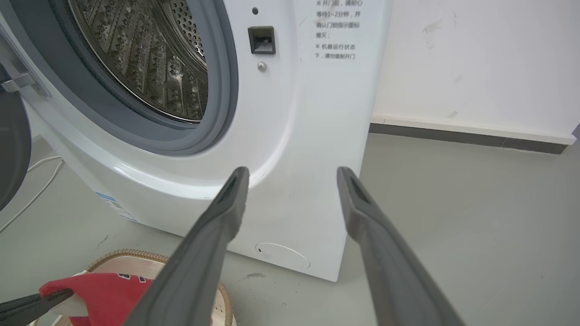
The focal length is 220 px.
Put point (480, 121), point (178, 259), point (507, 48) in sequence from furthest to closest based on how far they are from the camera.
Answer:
point (480, 121)
point (507, 48)
point (178, 259)

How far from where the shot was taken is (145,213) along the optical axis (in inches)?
20.97

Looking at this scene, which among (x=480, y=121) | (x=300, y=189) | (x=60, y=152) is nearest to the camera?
(x=300, y=189)

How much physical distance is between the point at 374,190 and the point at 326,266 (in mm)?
327

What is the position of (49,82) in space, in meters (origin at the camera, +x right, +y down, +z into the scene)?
(-0.379, -0.123, 0.336)

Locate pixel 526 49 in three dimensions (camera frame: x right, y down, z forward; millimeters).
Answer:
(643, -297, 562)

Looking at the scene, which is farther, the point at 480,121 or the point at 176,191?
the point at 480,121

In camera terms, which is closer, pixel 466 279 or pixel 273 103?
pixel 273 103

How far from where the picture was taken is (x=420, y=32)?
2.044ft

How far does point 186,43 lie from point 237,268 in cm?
64.8

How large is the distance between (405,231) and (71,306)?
0.646 metres

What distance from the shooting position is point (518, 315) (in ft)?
1.329

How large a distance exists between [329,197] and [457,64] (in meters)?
0.663

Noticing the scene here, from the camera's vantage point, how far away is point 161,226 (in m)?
0.557

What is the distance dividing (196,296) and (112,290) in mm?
329

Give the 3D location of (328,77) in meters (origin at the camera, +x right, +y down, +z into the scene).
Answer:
(0.032, -0.066, 0.178)

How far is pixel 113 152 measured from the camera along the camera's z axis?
41.5 centimetres

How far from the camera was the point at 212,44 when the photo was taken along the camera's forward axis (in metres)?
0.207

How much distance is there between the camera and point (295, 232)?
36.5 centimetres

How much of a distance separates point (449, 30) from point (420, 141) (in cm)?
36.2

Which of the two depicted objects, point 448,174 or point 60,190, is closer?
point 448,174

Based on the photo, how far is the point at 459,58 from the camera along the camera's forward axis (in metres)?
0.629

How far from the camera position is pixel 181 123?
412 millimetres
